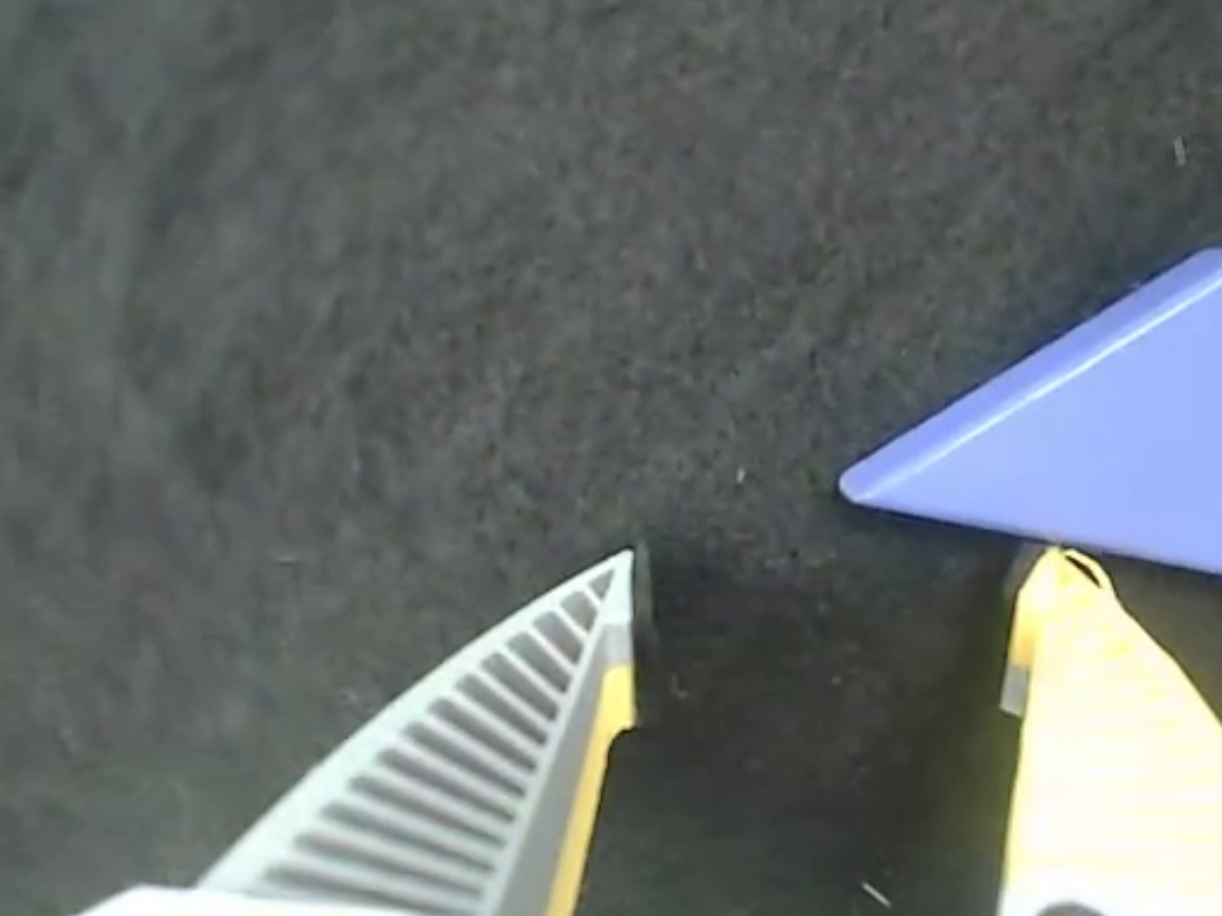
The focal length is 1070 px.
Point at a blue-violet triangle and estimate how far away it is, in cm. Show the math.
Location: (1138, 436)
Opposite edges: (1116, 551), (1170, 269)
Span in the image = sqrt((1170 - 1116)^2 + (551 - 269)^2) = 287 px
Physical span: about 3.2 cm
Distance = focal length * physical span / span in the image = 1070 * 3.2 / 287 = 11.9 cm
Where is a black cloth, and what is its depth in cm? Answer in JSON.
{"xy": [328, 154], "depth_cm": 10.8}
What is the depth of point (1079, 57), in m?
0.113
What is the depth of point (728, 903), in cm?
13.4
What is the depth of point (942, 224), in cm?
11.6
